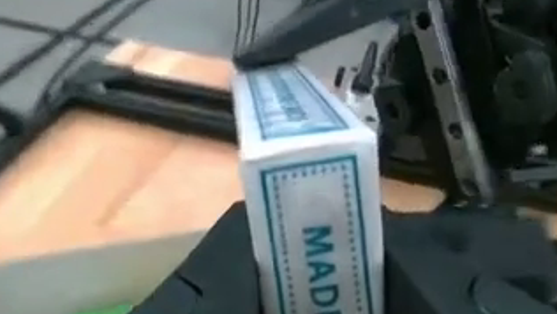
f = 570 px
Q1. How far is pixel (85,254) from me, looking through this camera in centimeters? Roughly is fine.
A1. I'd estimate 36 centimeters.

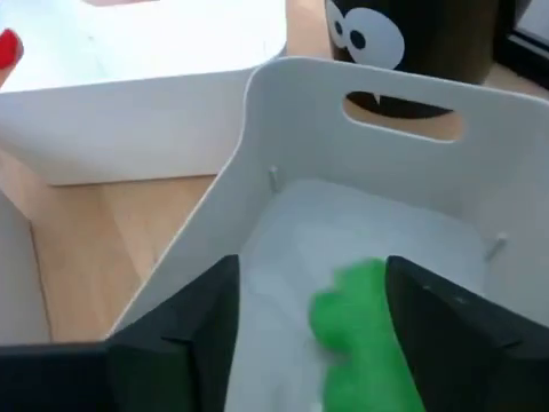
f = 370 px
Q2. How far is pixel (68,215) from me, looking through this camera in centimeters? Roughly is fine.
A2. I'd estimate 24 centimeters.

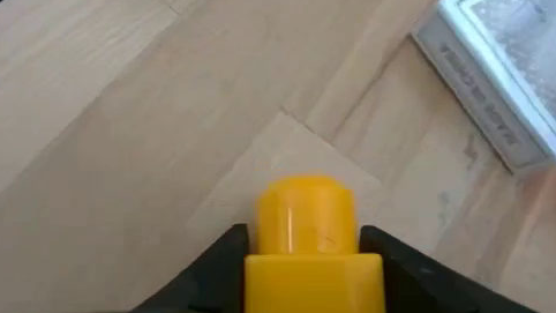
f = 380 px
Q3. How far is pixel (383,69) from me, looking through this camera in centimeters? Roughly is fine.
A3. I'd estimate 12 centimeters.

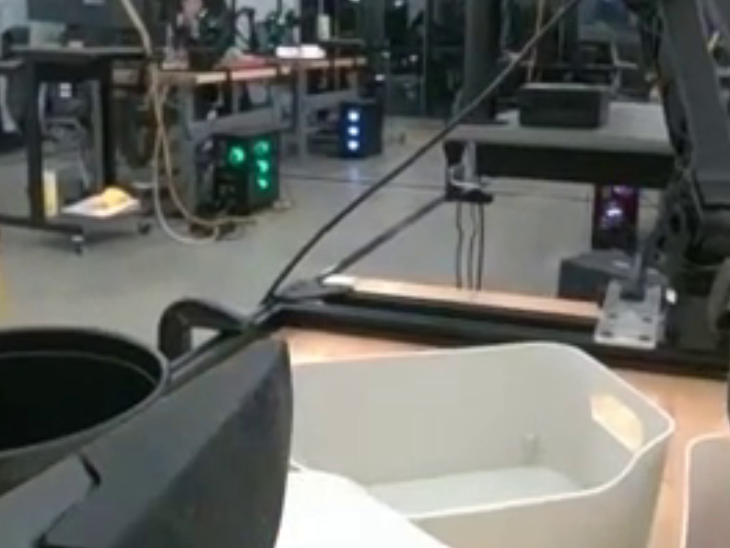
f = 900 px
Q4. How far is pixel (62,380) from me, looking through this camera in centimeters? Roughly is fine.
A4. I'd estimate 46 centimeters.

